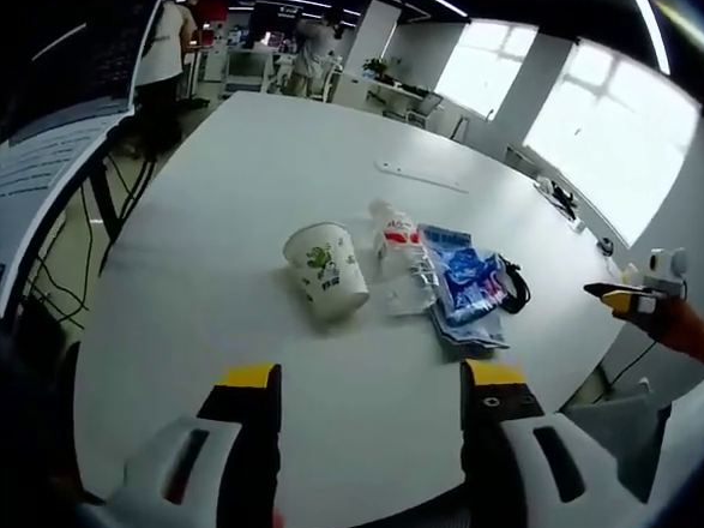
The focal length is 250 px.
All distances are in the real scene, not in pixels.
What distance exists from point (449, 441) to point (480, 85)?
13.692 feet

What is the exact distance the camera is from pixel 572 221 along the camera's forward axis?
1086mm

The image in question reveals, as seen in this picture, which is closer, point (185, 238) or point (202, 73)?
point (185, 238)

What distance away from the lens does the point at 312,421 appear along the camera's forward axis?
0.181 m

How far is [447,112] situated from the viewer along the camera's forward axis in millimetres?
2968

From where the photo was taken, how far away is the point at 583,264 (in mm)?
650

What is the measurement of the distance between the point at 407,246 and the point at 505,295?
0.592 ft

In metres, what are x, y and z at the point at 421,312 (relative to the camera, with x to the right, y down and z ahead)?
(0.084, 0.059, 0.295)

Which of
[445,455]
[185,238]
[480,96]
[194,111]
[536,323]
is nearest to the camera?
[445,455]

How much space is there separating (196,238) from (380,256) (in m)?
0.234

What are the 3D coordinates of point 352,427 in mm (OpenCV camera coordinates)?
(-3, 141, 186)

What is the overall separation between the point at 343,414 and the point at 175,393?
0.149 meters

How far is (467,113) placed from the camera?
9.757 feet

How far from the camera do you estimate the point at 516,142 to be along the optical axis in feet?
7.580

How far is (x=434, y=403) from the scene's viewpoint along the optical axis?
0.715 feet

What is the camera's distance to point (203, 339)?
19.9 centimetres

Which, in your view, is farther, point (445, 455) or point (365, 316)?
point (365, 316)

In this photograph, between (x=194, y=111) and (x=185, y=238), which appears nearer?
(x=185, y=238)

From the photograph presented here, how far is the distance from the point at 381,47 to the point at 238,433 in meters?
6.166

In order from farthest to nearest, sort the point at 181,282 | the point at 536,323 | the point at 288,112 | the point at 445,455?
the point at 288,112, the point at 536,323, the point at 181,282, the point at 445,455

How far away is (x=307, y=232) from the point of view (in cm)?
23.9

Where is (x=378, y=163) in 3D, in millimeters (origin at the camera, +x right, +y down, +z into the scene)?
(60, -237, 564)

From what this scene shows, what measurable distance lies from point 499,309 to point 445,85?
4.585m
